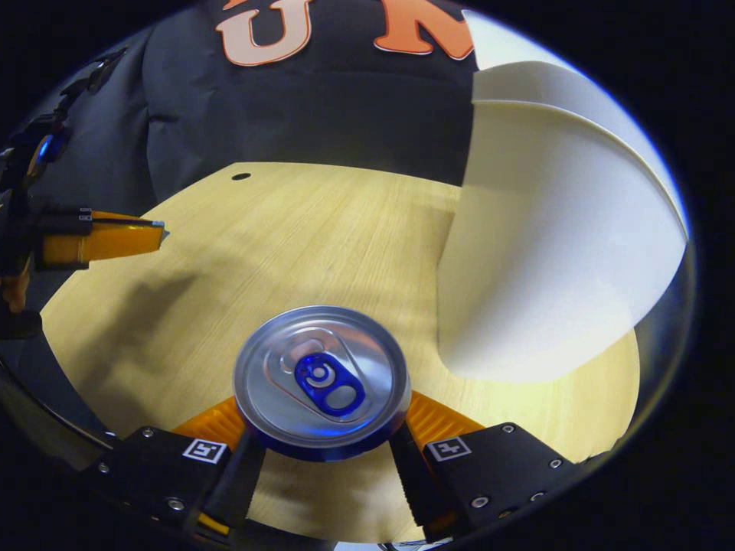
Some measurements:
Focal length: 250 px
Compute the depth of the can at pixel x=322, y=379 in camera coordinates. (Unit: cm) 8.7 cm.
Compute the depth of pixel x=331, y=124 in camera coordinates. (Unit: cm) 50.9 cm.
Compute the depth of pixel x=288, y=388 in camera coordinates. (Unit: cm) 8.4 cm.
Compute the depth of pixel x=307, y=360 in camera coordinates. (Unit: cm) 9.0 cm.
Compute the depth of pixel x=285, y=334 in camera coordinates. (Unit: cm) 9.6 cm.
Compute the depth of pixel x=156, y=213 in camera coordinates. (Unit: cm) 36.0 cm.
